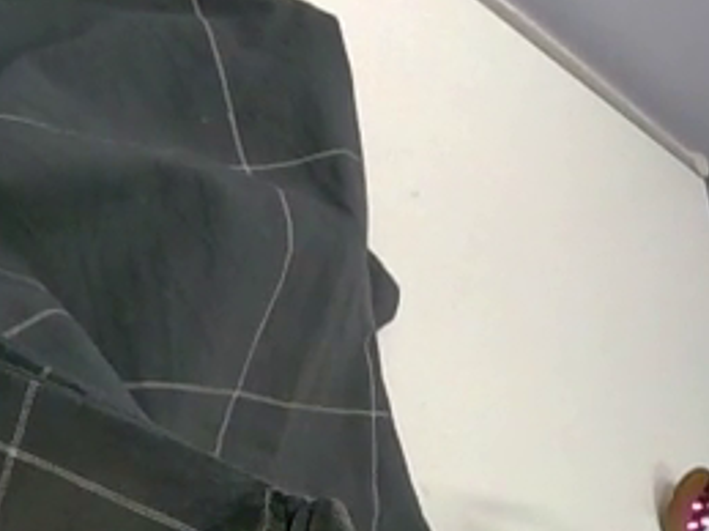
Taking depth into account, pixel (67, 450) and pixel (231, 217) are 17.8 cm apart.
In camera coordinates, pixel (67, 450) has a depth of 22.9 cm.
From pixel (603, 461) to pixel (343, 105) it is 25.4 cm.
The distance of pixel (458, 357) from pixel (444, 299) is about 3.1 cm.
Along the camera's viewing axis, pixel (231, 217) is 39.6 cm out.
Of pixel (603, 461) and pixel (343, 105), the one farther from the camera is pixel (603, 461).
